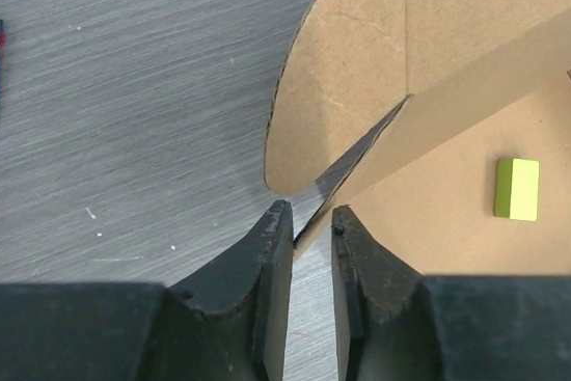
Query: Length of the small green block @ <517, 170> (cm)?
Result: 5.0 centimeters
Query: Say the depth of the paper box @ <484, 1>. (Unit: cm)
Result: 12.0 centimeters
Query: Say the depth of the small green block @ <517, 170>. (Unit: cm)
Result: 37.0 centimeters
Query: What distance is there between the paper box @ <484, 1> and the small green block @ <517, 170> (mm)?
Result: 283 millimeters
